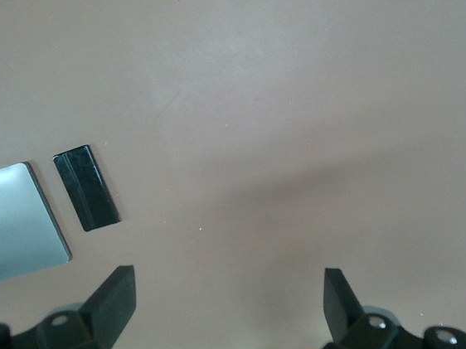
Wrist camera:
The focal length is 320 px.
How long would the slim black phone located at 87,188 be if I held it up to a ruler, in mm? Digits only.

160

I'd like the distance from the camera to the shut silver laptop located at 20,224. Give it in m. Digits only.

0.62

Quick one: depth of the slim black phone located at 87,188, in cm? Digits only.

61

